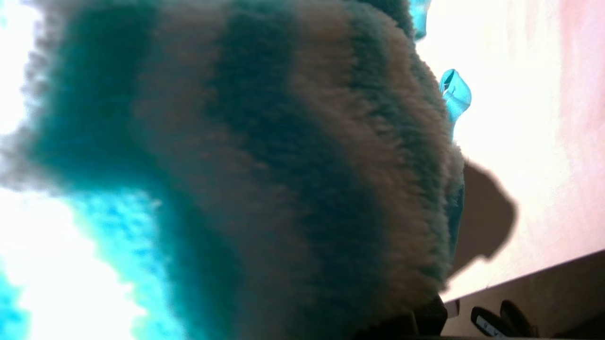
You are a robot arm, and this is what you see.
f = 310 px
Point <586, 130> sits 6.1 inches from the camera.
Subtracting the depth of point <515, 106> from that of point <555, 231> gives 1.1 inches.
Along the camera's viewing axis, point <588, 28> is 5.5 inches out.
Taking depth into account, point <531, 91> and point <531, 205> are 2.5 inches apart.
